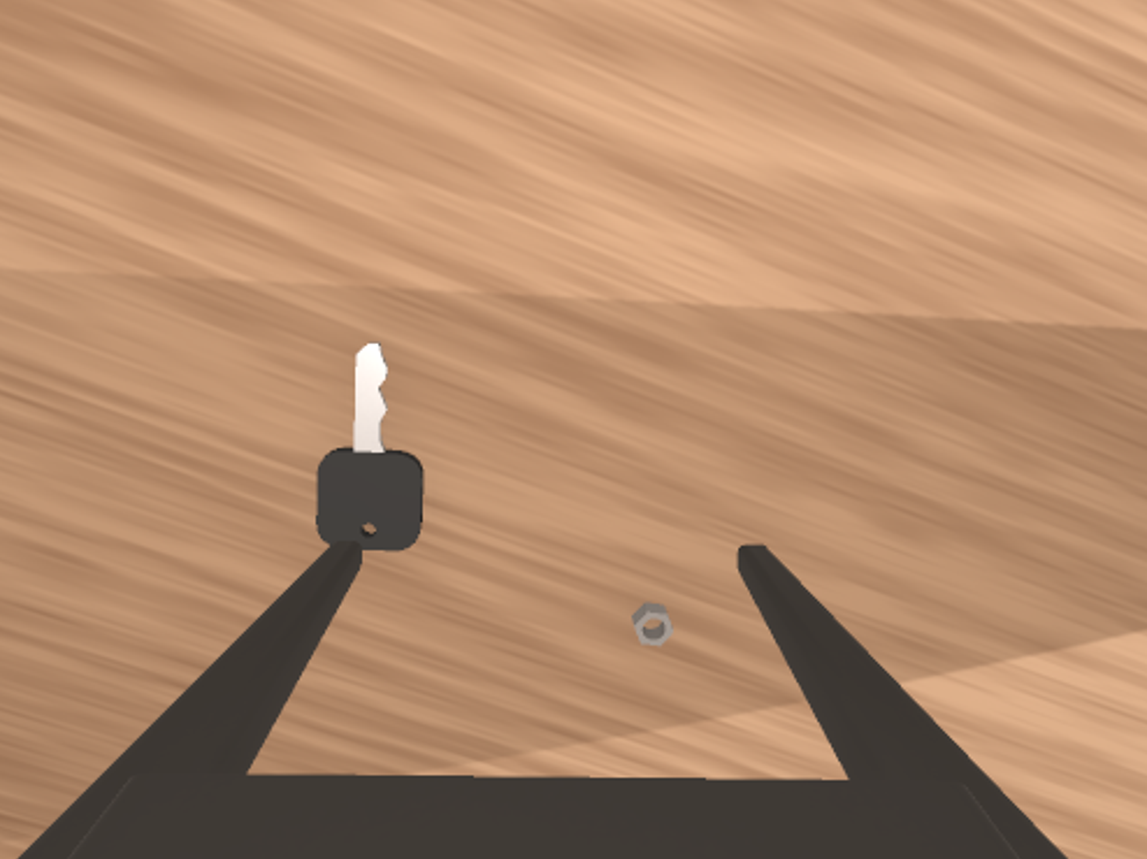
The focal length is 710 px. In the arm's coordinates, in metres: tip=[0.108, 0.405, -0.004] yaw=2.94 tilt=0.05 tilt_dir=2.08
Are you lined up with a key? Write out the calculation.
Key: at (370, 474)
Spot straight below the gripper: (546, 504)
Offset right in the picture: about -0.046 m
Offset up in the picture: about 0.010 m
Picture right, in the arm's axes = (cos(yaw), sin(yaw)) = (cos(2.94), sin(2.94)) = (-0.980, 0.200)
Picture up, in the arm's axes = (-sin(yaw), cos(yaw)) = (-0.200, -0.980)
Move = offset right * picture right + offset up * picture up = -0.046 * (-0.980, 0.200) + 0.010 * (-0.200, -0.980) = (0.043, -0.019) m
New position = tip + move = (0.108, 0.405) + (0.043, -0.019) = (0.151, 0.386) m
Distance to move = sqrt(0.043^2 + (-0.019)^2) = 0.047 m
Lined up (within 0.02 m)? 0.047 >= 0.02, so no
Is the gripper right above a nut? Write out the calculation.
Nut: at (655, 632)
Spot straight below the gripper: (546, 504)
Offset right in the picture: about 0.030 m
Offset up in the picture: about -0.037 m
Picture right, in the arm's axes = (cos(yaw), sin(yaw)) = (cos(2.94), sin(2.94)) = (-0.980, 0.200)
Picture up, in the arm's axes = (-sin(yaw), cos(yaw)) = (-0.200, -0.980)
Move = offset right * picture right + offset up * picture up = 0.030 * (-0.980, 0.200) + (-0.037) * (-0.200, -0.980) = (-0.022, 0.042) m
New position = tip + move = (0.108, 0.405) + (-0.022, 0.042) = (0.086, 0.447) m
Distance to move = sqrt((-0.022)^2 + 0.042^2) = 0.047 m
Lined up (within 0.02 m)? 0.047 >= 0.02, so no
